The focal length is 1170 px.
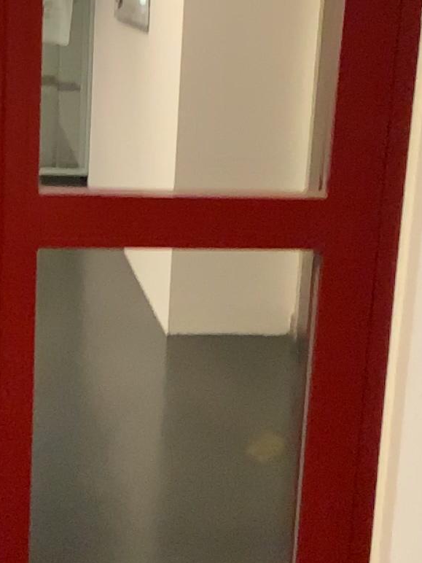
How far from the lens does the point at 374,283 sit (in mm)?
1976

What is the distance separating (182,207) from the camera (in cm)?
196

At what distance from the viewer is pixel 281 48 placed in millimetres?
4532

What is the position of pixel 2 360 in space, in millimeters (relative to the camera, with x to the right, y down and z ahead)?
(-337, 127, 1877)

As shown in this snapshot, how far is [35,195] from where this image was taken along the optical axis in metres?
1.85

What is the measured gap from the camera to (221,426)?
385 centimetres

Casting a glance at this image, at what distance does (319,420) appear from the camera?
2.02 m

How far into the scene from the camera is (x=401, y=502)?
6.71 feet

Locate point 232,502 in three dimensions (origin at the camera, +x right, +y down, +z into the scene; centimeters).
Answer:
(6, 62, 332)

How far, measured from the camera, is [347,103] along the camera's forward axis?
1914 millimetres

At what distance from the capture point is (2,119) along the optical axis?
1.78m
